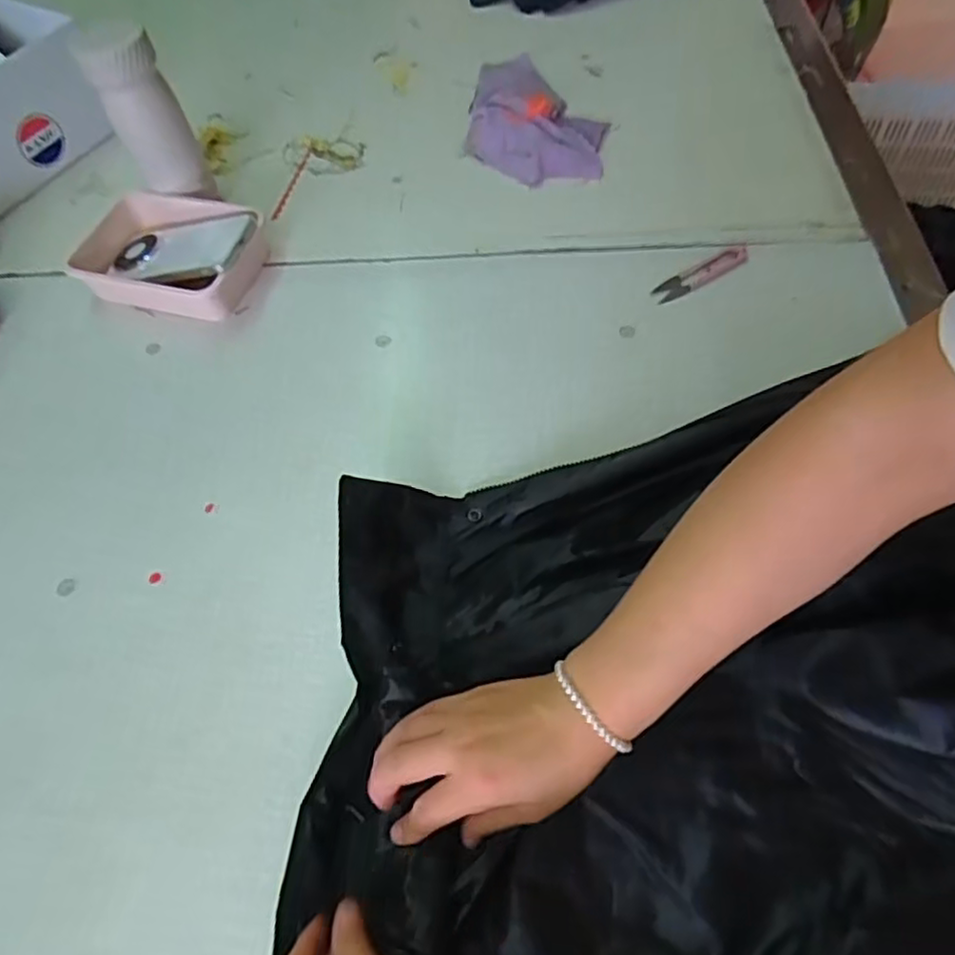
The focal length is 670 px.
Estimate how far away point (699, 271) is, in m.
0.612
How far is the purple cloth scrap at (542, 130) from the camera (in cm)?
75.1
